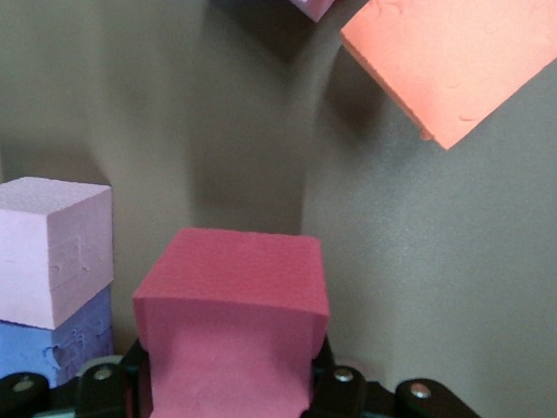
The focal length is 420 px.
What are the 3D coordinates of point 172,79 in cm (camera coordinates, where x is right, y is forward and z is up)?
(-5.7, 22.1, 7.0)

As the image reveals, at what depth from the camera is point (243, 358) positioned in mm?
126

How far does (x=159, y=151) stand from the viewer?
235 millimetres

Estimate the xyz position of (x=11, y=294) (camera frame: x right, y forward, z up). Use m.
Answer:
(-0.136, 0.207, -0.044)

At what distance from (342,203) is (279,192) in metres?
0.035

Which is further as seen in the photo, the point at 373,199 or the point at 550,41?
the point at 373,199

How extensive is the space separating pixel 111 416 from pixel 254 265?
0.065 meters

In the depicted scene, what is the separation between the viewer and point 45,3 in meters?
0.219

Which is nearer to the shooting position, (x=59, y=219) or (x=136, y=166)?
(x=59, y=219)

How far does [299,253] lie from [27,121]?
7.56 inches

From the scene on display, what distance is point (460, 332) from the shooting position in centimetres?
24.0

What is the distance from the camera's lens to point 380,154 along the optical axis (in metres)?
0.218

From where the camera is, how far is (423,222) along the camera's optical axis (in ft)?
0.738

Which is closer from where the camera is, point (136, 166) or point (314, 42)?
point (314, 42)

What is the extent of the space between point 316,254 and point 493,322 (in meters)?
0.138

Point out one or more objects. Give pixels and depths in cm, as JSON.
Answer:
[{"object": "partly hidden pink block", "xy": [27, 249], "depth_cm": 19.8}, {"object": "red block", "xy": [232, 324], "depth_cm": 12.2}]

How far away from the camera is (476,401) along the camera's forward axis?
252mm

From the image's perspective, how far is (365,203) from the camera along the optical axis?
22.7 centimetres
